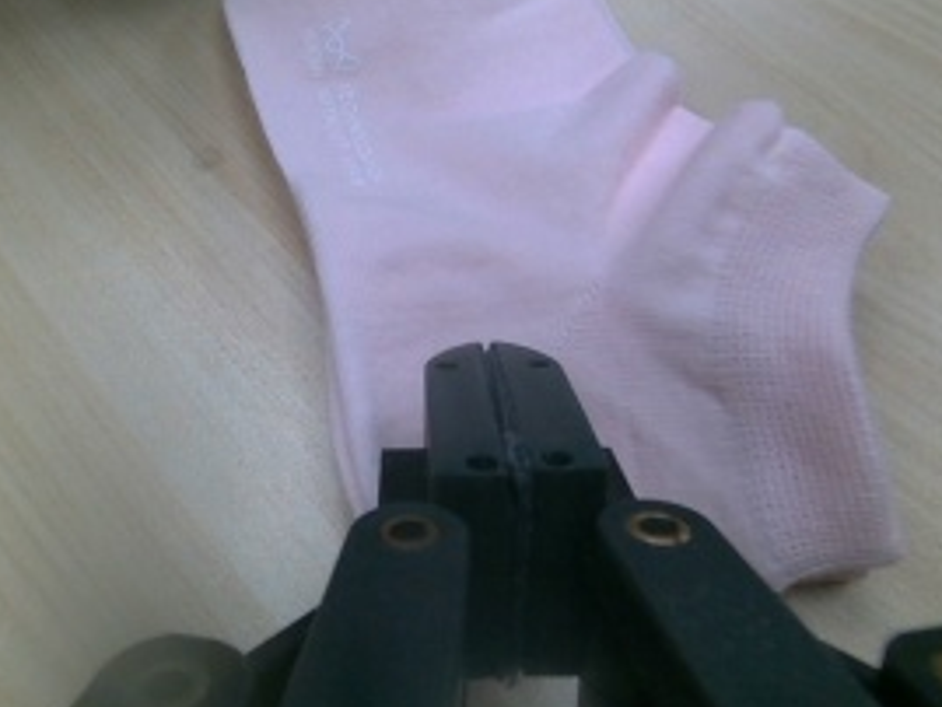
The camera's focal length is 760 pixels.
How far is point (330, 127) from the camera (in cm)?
14.8
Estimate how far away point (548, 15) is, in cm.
16.7
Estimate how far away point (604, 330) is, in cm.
11.2
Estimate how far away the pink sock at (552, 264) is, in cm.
12.3
